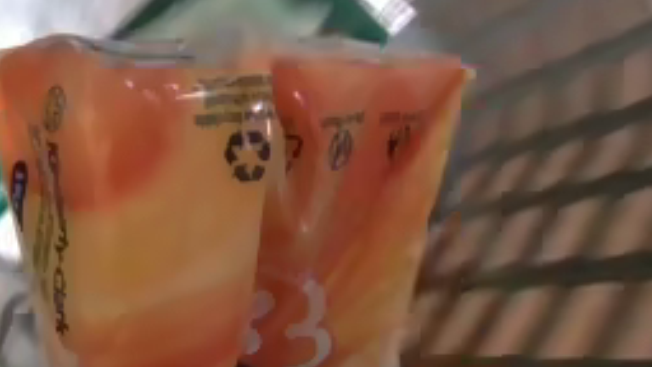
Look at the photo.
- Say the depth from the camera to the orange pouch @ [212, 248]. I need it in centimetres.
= 7.4
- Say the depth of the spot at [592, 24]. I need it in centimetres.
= 32.1
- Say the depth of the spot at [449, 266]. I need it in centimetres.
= 30.1
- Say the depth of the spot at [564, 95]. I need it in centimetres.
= 32.7
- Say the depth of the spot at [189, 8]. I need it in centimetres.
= 31.3
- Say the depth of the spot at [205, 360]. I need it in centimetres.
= 7.7
